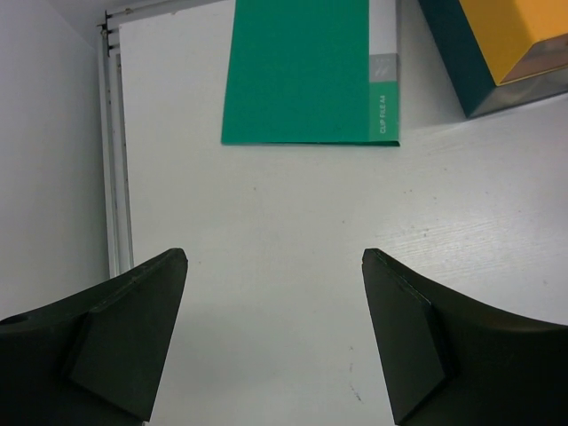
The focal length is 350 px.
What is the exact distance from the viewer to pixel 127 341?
9.6cm

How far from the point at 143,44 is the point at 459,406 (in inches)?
23.70

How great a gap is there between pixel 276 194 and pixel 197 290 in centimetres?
16.0

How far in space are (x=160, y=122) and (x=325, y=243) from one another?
292 mm

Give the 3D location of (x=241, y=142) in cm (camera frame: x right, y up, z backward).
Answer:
(-6.1, 10.3, -47.4)

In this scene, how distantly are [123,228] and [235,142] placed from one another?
0.195 meters

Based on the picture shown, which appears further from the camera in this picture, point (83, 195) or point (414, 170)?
point (83, 195)

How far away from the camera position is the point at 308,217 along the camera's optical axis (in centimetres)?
44.6

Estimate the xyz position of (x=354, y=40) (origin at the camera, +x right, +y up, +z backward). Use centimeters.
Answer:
(9.4, 24.5, -47.5)

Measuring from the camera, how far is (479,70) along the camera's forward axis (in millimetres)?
388

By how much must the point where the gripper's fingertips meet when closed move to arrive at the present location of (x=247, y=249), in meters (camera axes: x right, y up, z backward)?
(-0.045, -0.025, -0.298)

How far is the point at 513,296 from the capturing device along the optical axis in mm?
401

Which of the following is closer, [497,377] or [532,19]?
[497,377]

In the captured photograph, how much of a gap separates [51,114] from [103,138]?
0.074 meters

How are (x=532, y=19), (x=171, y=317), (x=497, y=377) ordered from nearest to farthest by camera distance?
(x=497, y=377)
(x=171, y=317)
(x=532, y=19)

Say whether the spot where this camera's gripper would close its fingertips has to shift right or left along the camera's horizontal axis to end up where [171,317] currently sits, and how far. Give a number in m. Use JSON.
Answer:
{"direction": "left", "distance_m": 0.038}

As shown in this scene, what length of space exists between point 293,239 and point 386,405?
221 mm

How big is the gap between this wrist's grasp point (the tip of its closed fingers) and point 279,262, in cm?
29.3

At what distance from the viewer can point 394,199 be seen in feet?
1.438

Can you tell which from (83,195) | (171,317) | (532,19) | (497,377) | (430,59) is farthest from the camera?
(83,195)

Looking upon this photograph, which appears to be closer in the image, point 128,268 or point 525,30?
point 525,30

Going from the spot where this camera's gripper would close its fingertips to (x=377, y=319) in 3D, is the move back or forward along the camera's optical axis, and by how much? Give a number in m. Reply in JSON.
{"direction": "back", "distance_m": 0.022}

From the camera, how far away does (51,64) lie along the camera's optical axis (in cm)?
52.2

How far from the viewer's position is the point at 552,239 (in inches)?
16.06

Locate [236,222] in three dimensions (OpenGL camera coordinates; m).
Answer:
(-0.065, -0.006, -0.456)

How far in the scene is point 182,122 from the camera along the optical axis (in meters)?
0.492

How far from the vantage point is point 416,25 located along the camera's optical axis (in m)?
0.479
